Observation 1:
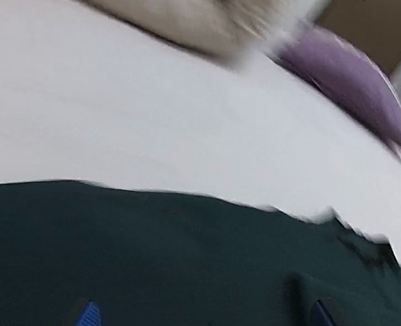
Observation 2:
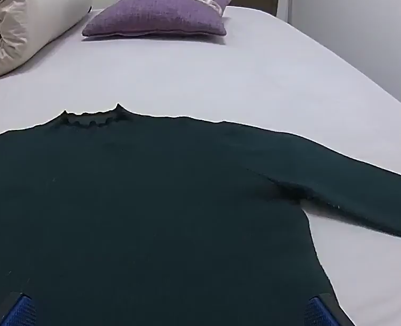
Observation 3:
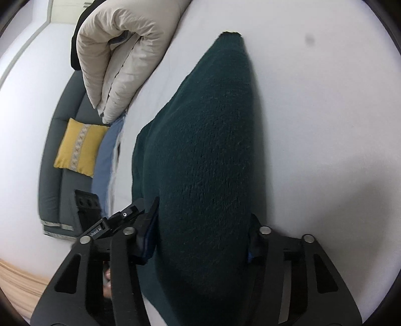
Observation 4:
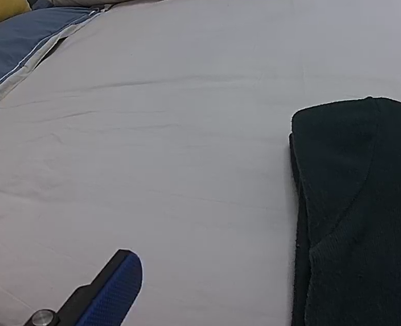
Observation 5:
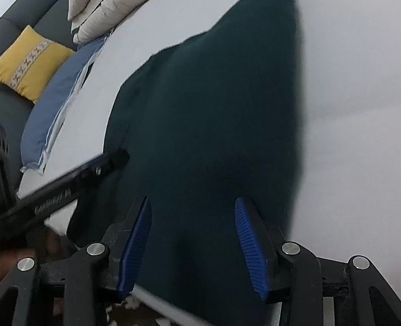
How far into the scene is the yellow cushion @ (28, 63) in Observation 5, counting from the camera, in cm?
Roughly 99.4 centimetres from the viewpoint.
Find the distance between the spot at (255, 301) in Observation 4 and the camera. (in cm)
Maybe 20.6 centimetres.
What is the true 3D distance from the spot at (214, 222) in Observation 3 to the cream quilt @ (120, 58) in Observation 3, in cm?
Roughly 63.8 centimetres in a straight line.
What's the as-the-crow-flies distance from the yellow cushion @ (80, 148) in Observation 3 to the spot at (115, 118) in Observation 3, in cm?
~41.5 centimetres
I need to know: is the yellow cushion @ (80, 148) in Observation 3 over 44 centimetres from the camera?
Yes
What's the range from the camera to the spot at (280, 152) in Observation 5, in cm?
It's 14.4 centimetres away.
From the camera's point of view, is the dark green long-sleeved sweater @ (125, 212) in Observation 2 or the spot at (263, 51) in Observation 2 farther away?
The spot at (263, 51) in Observation 2 lies farther out.
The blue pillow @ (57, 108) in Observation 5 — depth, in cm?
I'd estimate 88.2 centimetres.
